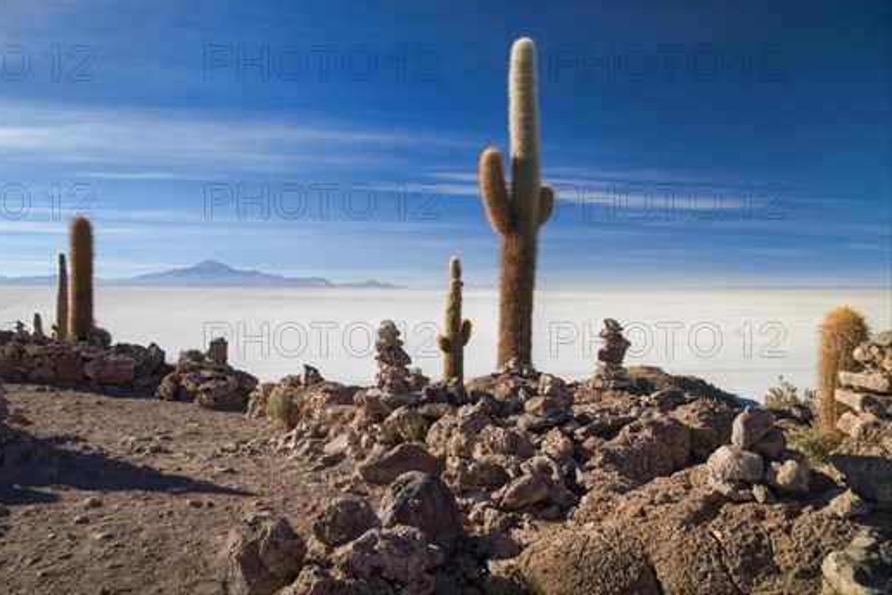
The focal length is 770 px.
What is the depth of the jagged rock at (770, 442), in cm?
660.2
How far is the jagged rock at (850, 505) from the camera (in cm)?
593.8
